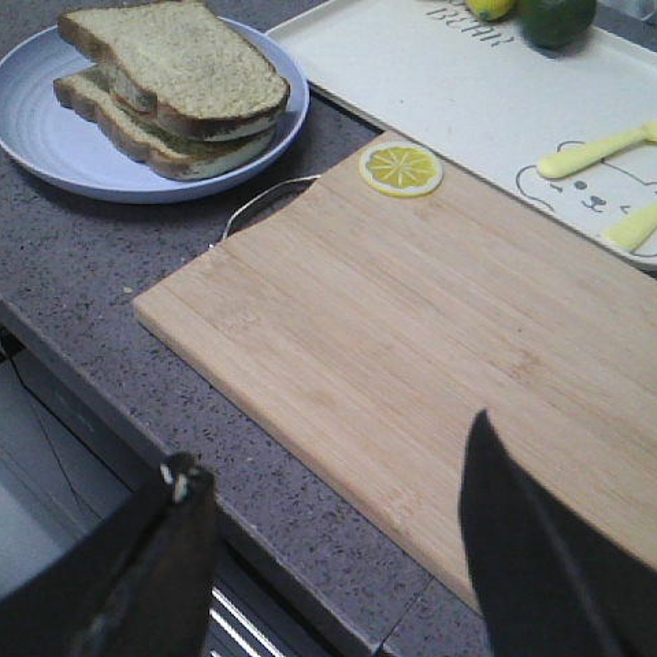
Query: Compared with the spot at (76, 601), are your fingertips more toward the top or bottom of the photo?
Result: top
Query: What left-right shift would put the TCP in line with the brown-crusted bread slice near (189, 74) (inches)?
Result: left by 4 in
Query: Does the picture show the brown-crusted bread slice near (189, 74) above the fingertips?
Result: yes
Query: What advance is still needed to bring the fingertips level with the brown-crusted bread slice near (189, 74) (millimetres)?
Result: 381 mm
